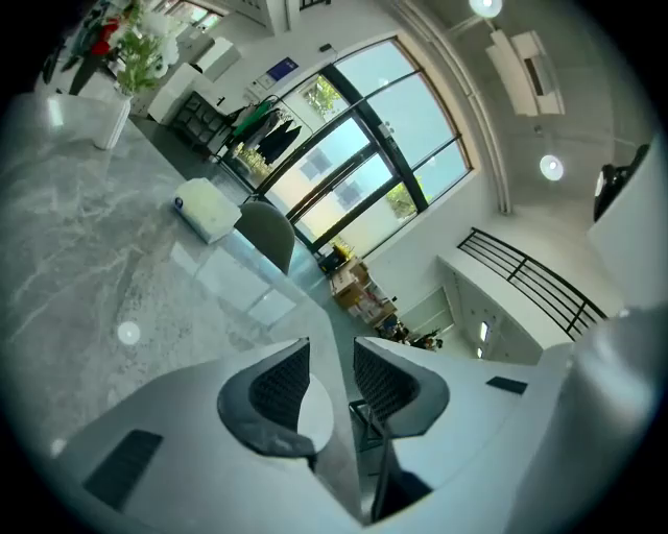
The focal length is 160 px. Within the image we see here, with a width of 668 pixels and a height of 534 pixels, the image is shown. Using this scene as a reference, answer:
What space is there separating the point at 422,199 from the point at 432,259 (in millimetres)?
1525

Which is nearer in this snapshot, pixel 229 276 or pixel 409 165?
pixel 229 276

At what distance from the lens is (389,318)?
4086 millimetres

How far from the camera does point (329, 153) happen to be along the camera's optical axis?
2.509m

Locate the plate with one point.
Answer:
[313, 415]

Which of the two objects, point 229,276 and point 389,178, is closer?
point 229,276

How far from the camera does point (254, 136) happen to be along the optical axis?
68.66 inches

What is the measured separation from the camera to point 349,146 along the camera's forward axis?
2480 millimetres

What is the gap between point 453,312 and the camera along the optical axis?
5.020m

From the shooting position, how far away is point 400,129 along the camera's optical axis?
236.3 centimetres

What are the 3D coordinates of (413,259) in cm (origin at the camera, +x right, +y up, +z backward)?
(195.4, 9.5, -352.4)

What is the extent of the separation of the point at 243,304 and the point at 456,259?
14.010 feet

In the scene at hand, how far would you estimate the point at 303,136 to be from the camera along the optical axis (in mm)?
2175

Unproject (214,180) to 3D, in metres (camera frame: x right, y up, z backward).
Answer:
(-1.707, 1.192, -1.796)

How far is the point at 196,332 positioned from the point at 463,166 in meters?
4.986

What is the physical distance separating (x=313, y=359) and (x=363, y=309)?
9.300 feet

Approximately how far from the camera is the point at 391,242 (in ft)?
10.838

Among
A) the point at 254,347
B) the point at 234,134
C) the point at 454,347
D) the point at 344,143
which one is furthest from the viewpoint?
the point at 454,347
